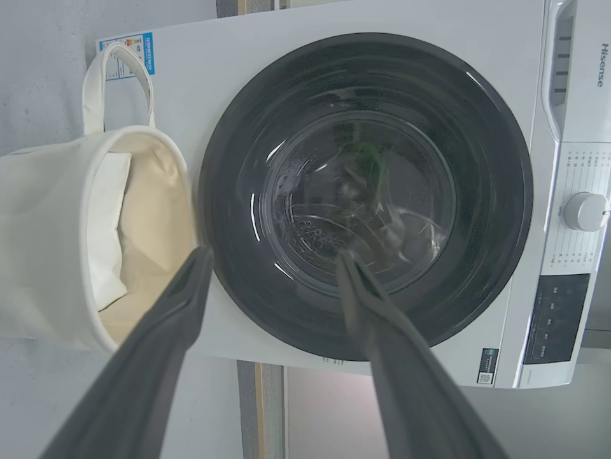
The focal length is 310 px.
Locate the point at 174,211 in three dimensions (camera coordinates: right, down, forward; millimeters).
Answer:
(-194, -26, 449)

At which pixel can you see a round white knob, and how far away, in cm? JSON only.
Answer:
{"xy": [584, 210], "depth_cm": 44.2}

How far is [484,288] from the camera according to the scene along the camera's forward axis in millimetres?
446

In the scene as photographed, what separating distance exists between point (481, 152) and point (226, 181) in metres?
0.366

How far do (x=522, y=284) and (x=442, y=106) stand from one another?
0.938 ft

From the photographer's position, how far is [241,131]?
1.486ft

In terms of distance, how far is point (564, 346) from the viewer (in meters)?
0.501

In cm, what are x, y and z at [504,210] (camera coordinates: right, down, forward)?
(27.0, -2.6, 43.8)

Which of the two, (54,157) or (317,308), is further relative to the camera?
(317,308)

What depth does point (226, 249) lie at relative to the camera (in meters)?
0.476

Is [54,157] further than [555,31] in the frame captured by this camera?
No

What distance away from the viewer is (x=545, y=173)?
44.9 centimetres

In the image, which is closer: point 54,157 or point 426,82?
point 54,157

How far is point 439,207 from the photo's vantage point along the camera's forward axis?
0.477 meters

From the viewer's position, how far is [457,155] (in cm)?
45.6

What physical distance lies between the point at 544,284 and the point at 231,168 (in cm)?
49.7

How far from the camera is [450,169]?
465mm

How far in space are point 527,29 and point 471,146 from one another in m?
0.172
